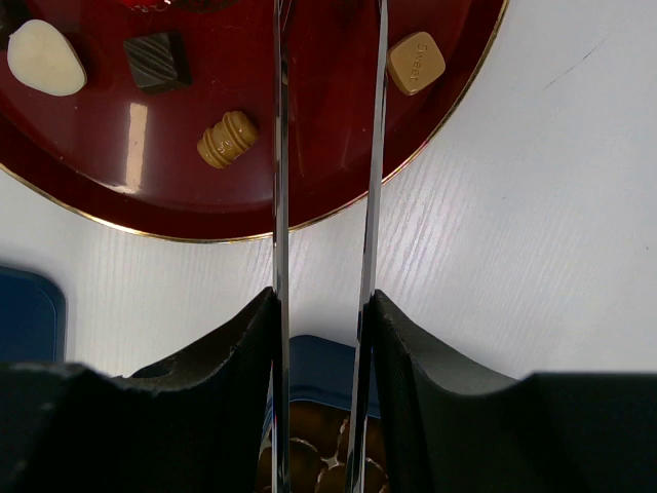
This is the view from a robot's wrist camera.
[request] Hey, how wide's the tan barrel chocolate, in centimeters? Tell me briefly.
[reply] Looks like 2 cm.
[request] how big is the tan barrel chocolate lengthwise
Use centimeters. Tell me briefly.
[reply] around 3 cm
